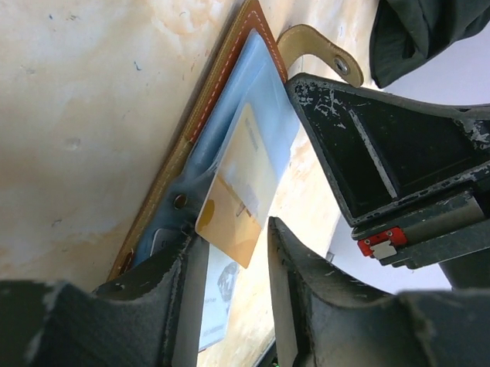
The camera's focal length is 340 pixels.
Prompt: I need to line up with the gold card located at [231, 219]. How far sideways?
Response: left: 2 mm

Prompt: What's the depth to the gold card located at [231, 219]?
Options: 152 mm | 86 mm
Response: 152 mm

